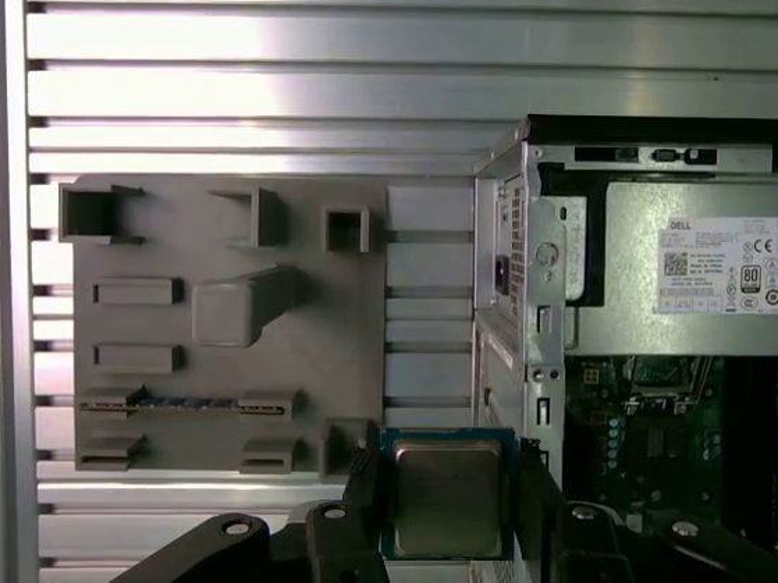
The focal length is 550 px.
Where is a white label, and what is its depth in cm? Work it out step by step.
Location: (720, 263)
Opposite edges: (743, 219), (743, 313)
Size in pixels = 313 − 219 = 94 px
True size ≈ 4.2 cm
Depth = focal length × true size / size in pixels = 550 × 4.2 / 94 = 24.6 cm
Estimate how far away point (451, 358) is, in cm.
39.8
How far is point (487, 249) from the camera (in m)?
0.385
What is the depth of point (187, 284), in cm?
38.5
